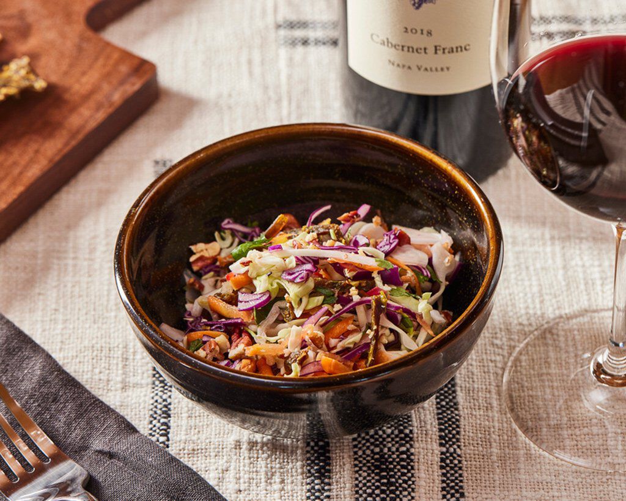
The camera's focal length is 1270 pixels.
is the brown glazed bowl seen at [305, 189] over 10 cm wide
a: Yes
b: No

a: Yes

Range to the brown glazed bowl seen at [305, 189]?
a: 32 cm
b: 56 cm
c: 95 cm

b: 56 cm

